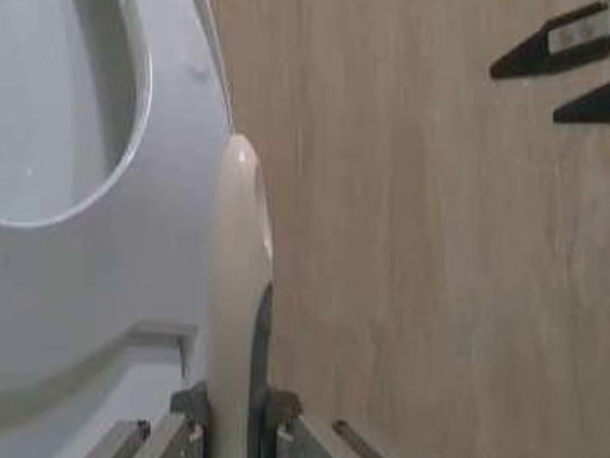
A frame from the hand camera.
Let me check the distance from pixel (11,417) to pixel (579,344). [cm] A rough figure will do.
50
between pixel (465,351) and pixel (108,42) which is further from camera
pixel (465,351)
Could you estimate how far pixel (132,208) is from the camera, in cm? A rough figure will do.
34
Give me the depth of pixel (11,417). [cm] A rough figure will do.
28
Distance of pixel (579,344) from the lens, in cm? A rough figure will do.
57
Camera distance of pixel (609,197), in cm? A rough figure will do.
58
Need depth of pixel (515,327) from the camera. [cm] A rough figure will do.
60
